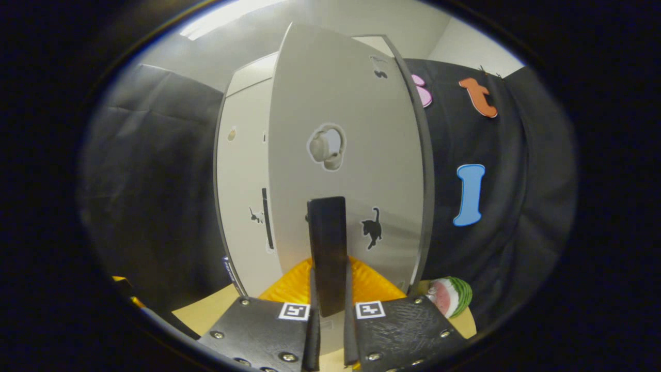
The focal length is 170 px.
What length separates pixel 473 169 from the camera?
1.670ft

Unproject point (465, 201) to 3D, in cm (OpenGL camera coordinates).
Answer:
(57.6, -5.5, -54.8)

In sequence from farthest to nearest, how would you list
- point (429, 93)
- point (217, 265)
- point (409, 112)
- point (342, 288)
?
point (217, 265)
point (429, 93)
point (409, 112)
point (342, 288)

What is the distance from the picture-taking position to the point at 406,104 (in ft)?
0.774

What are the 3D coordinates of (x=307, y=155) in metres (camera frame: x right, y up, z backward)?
(-0.025, 0.039, -0.160)

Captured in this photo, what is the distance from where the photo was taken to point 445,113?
0.516 meters

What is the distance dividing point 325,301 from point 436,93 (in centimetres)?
86.9

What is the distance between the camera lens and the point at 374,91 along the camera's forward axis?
0.662 feet

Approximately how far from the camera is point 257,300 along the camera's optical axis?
6.6cm

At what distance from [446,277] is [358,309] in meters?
0.830

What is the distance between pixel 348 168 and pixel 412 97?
22.7cm

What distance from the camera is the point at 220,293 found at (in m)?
0.579

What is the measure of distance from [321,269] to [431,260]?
0.787m

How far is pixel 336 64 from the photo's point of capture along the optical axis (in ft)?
0.563

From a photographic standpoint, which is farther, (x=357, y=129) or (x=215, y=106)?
(x=215, y=106)

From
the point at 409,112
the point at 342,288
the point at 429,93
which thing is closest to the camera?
the point at 342,288

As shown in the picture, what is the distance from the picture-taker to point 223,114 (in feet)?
1.202

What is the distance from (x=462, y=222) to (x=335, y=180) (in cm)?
72.5

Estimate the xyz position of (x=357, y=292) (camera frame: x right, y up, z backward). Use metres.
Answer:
(0.016, -0.076, -0.089)

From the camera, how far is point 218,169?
0.376 meters

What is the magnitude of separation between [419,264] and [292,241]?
0.845 ft

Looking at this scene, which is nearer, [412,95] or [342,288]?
[342,288]

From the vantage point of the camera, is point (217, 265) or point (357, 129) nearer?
point (357, 129)
